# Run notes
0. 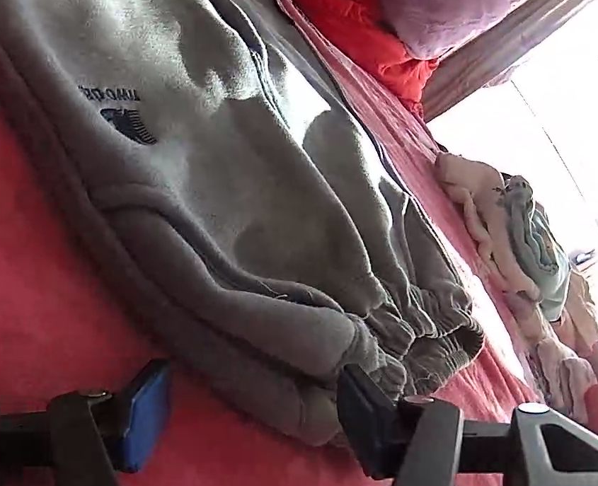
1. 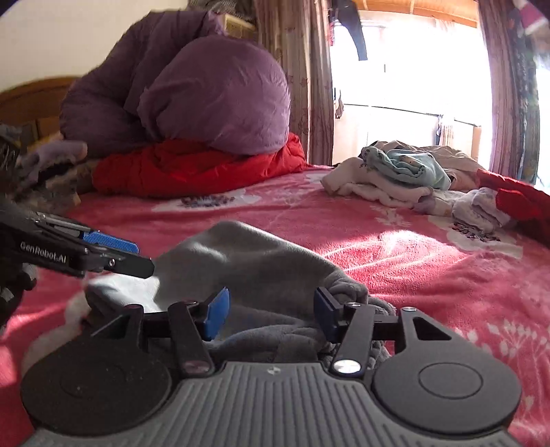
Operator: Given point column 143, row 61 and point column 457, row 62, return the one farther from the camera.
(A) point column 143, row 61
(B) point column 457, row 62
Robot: (B)
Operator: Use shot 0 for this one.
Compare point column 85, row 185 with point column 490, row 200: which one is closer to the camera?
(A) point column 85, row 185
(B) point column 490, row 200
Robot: (A)
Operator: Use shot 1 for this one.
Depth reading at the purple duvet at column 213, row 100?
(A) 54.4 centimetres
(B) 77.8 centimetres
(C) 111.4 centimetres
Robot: (A)
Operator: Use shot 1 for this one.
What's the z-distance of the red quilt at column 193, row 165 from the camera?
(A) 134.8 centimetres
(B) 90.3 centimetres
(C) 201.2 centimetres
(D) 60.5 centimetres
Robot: (D)
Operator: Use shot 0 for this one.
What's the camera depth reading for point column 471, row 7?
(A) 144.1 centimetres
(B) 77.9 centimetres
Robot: (B)
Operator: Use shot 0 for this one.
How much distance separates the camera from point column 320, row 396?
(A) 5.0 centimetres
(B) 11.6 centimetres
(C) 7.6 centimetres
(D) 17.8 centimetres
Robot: (D)
